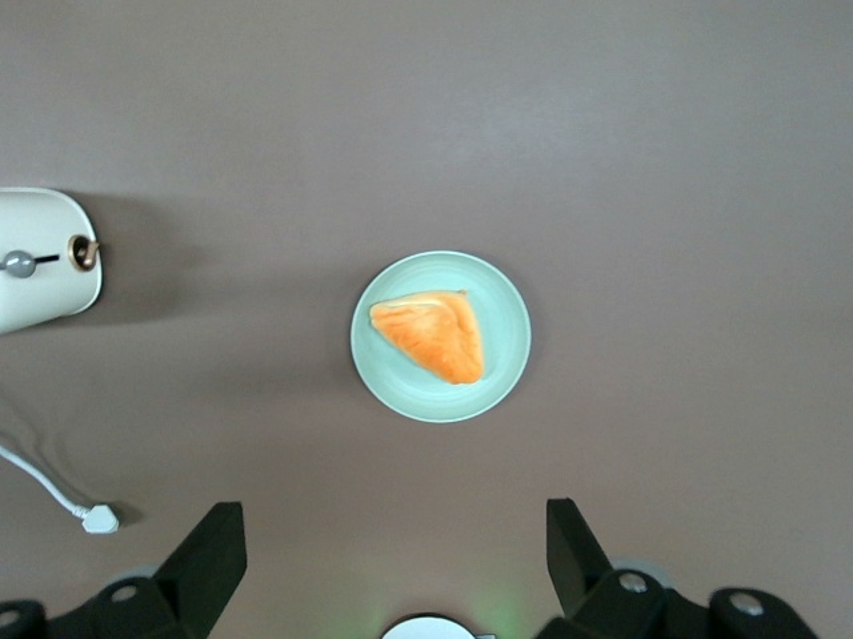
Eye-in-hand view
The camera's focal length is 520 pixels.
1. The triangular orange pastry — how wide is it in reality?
About 0.096 m.
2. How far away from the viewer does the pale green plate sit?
About 0.589 m.
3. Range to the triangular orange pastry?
About 0.549 m.
